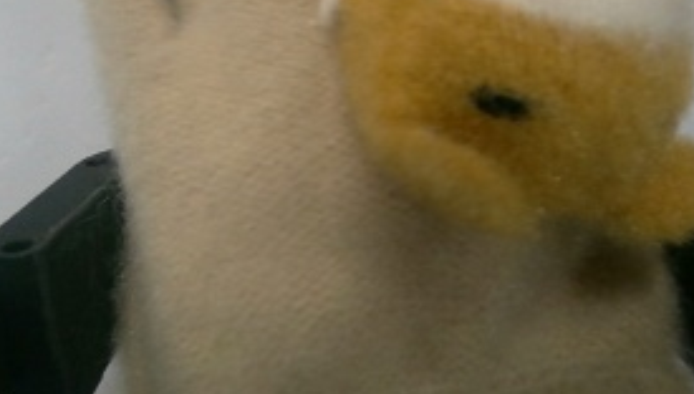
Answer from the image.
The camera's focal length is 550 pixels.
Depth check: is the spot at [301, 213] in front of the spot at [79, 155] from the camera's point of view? Yes
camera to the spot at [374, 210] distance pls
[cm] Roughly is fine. ~7cm
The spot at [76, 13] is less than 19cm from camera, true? Yes
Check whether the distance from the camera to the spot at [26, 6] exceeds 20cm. No
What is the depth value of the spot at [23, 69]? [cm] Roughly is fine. ~12cm
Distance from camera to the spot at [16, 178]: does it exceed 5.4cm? Yes
